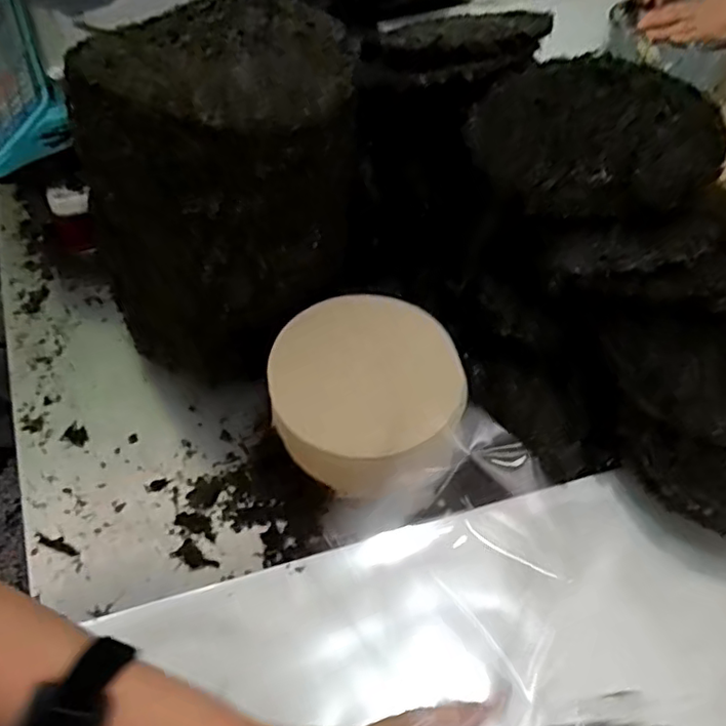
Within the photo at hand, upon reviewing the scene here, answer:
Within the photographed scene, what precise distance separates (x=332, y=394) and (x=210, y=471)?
12.5 cm

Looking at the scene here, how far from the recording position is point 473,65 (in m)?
0.657

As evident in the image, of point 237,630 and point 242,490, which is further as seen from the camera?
point 242,490

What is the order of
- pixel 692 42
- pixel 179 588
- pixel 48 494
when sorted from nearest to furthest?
pixel 179 588
pixel 48 494
pixel 692 42

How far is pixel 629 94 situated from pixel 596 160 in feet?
0.297

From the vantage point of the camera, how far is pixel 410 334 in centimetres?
49.3

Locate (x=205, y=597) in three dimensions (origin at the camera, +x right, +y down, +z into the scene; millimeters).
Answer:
(-112, 169, 435)

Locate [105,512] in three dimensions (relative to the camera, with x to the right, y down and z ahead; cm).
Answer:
(-20.6, 12.2, 49.4)

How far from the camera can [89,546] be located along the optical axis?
1.560 ft

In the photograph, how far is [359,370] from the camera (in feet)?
1.619

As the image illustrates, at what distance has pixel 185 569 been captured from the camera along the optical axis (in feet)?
1.522

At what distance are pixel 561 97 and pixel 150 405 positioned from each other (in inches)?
17.85

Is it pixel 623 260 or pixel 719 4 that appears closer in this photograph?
pixel 623 260

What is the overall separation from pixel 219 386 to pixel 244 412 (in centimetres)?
4.2

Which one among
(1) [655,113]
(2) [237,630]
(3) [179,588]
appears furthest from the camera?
(1) [655,113]

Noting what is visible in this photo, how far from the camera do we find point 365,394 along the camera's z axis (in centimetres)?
49.3

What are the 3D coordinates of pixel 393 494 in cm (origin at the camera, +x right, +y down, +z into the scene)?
(2.3, 10.7, 49.2)

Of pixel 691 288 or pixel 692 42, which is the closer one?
pixel 691 288

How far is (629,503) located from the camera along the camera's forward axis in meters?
0.513

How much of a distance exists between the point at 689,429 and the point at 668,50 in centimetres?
65.6

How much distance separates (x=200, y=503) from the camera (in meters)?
0.502

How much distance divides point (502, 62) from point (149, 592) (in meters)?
0.588

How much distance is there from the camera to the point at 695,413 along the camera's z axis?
488mm
